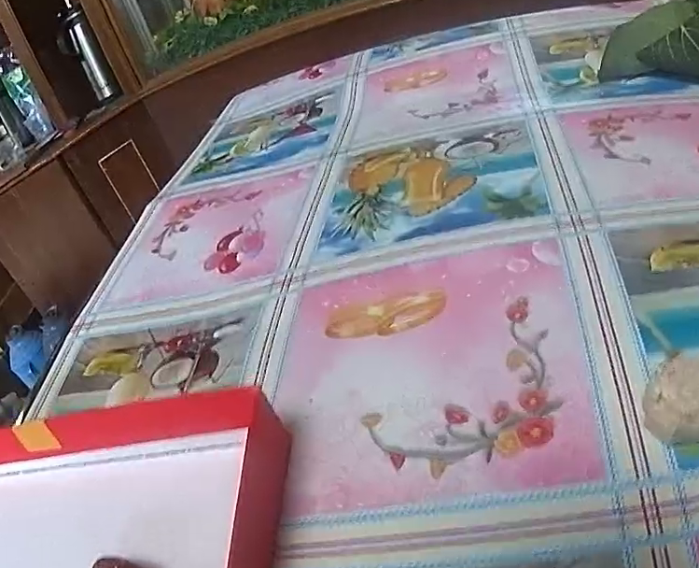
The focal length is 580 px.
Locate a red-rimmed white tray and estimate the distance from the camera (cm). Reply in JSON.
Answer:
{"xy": [258, 456], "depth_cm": 17.8}

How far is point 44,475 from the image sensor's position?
236 millimetres

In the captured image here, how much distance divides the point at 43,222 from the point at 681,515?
1.579 metres

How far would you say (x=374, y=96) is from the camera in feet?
1.568

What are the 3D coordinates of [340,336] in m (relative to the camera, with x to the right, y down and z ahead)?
(-0.004, 0.022, 0.247)

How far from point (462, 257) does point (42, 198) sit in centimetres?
139.3

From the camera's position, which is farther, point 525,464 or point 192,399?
point 192,399

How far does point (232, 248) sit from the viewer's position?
1.152 ft

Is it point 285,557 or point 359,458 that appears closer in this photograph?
point 285,557

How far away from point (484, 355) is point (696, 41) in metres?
0.307

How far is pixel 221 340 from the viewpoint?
11.05 inches

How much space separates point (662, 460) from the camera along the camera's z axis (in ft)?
0.487

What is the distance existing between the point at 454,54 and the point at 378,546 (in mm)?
431

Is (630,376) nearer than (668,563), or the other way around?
(668,563)

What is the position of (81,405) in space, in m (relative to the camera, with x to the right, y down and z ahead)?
(-0.144, 0.054, 0.277)

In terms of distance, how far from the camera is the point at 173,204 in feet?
1.419

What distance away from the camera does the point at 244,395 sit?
0.194 meters

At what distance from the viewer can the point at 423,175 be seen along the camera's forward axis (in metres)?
0.340
